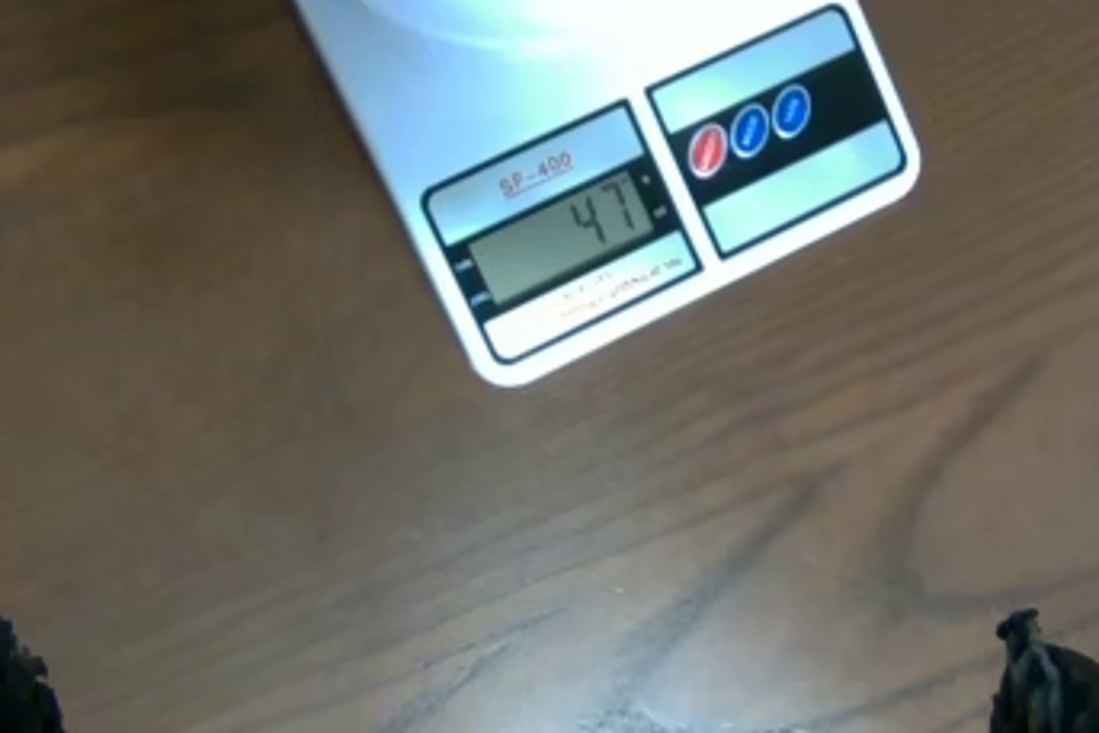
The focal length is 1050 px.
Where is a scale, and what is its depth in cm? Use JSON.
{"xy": [626, 107], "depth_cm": 30.4}
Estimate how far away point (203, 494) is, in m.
0.30
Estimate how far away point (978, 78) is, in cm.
34.1
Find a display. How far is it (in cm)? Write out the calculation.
Position in the image: (581, 225)
Edge pixels: (481, 275), (639, 199)
Size in pixels = sqrt((639 - 481)^2 + (275 - 199)^2) = 175 px
True size ≈ 5.2 cm
Distance = focal length * true size / size in pixels = 1050 * 5.2 / 175 = 31.2 cm
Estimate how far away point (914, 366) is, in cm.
33.1
